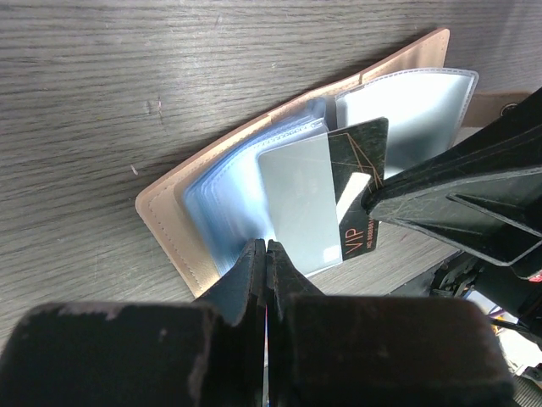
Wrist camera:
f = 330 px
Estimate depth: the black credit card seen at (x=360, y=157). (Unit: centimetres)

Somewhere near 14.2 cm.

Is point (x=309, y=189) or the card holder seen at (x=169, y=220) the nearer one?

I'd say the card holder seen at (x=169, y=220).

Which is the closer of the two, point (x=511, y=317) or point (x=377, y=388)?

Point (x=377, y=388) is closer to the camera.

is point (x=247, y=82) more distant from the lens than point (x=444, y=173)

No

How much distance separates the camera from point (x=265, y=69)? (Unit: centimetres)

Somewhere near 11.7 cm.

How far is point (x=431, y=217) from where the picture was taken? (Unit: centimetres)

Roughly 15.8 cm.

